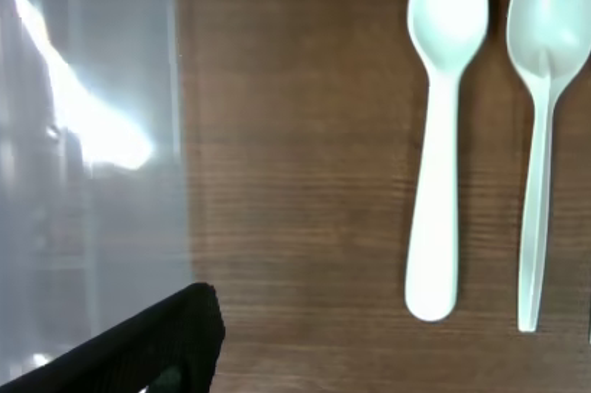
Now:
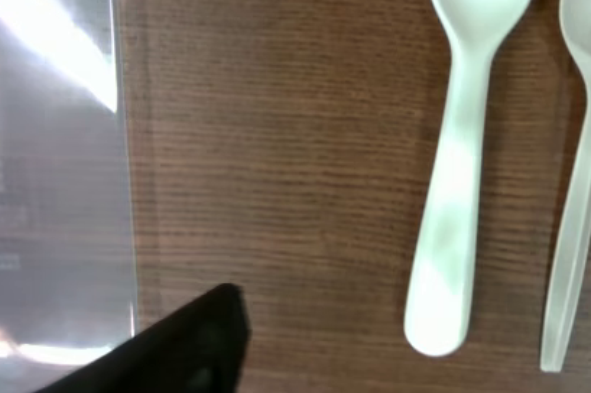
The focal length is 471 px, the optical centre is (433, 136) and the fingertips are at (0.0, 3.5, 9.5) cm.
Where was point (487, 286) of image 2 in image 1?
[470, 262]
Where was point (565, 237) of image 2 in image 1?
[528, 218]
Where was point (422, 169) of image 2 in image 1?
[412, 171]
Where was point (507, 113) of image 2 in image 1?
[475, 121]
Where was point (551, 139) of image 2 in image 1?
[510, 139]
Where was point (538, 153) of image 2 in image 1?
[501, 151]
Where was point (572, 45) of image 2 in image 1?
[520, 67]
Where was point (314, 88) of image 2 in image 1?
[326, 112]
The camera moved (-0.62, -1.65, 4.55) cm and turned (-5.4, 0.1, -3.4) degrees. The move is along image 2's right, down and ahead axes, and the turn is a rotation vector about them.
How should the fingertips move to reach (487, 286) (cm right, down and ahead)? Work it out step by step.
Match in image 1: (470, 262)
Lens distortion: small
Without the rotation = (470, 262) rotated by (5.4, -0.1, 3.4) degrees = (462, 217)
Disparity in y = 217 - 286 = -69 px
Pixels from centre = 217 - 136 = 81 px
Depth = (focal length * move down - pixels from centre * move ahead) / disparity = (471 * (-1.65) - 81 * 4.55) / (-69) = (-777.15 - 368.55) / (-69) = -1145.7 / (-69) = 16.6 cm
Right of the camera = (x - centre x) * depth / focal length = (487 - 433) * 16.6 / 471 = 1.9 cm
Down from the camera = (y - centre y) * depth / focal length = (286 - 136) * 16.6 / 471 = 5.3 cm
Offset = (right, down, depth) - fingertips = (1.9, 5.3, 16.6) - (0.0, 3.5, 9.5) = (1.9, 1.8, 7.1) cm
Between the fingers? no
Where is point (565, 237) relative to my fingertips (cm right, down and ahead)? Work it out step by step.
Match in image 1: (528, 218)
Lens distortion: small
Without the rotation = (528, 218) rotated by (5.4, -0.1, 3.4) degrees = (522, 178)
Disparity in y = 178 - 237 = -59 px
Pixels from centre = 178 - 136 = 42 px
Depth = (focal length * move down - pixels from centre * move ahead) / disparity = (471 * (-1.65) - 42 * 4.55) / (-59) = (-777.15 - 191.1) / (-59) = -968.25 / (-59) = 16.4 cm
Right of the camera = (x - centre x) * depth / focal length = (565 - 433) * 16.4 / 471 = 4.6 cm
Down from the camera = (y - centre y) * depth / focal length = (237 - 136) * 16.4 / 471 = 3.5 cm
Offset = (right, down, depth) - fingertips = (4.6, 3.5, 16.4) - (0.0, 3.5, 9.5) = (4.6, 0.0, 6.9) cm
Between the fingers? no
